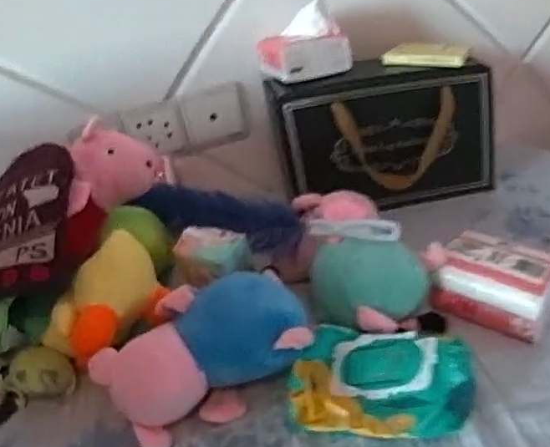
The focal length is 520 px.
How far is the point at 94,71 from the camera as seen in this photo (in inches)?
26.58

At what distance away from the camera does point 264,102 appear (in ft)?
2.411

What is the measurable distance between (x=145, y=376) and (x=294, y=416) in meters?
0.124

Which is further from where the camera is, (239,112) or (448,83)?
(239,112)

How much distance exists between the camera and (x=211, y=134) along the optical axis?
2.440 ft

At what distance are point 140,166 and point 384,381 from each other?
0.311 meters

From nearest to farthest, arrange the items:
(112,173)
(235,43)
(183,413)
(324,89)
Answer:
(183,413)
(112,173)
(324,89)
(235,43)

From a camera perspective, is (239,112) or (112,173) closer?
(112,173)

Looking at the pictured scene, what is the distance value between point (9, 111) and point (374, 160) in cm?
51.2

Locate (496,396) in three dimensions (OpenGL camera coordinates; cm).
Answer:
(18.5, -13.6, -38.2)

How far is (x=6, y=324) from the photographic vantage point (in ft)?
1.457

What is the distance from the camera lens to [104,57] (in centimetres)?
67.0

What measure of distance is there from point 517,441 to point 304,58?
470 mm

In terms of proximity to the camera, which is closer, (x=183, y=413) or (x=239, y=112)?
(x=183, y=413)

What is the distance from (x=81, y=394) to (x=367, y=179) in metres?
0.418

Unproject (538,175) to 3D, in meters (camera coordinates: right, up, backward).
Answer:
(0.387, 0.087, -0.697)

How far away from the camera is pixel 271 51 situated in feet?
2.115

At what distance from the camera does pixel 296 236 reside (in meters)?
0.511

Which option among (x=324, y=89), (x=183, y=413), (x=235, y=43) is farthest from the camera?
(x=235, y=43)

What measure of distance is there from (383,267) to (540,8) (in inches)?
23.32

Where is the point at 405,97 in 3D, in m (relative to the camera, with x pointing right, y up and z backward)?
(0.155, 0.157, -0.601)

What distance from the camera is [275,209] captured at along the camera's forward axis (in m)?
0.530

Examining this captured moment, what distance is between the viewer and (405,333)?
41.4cm
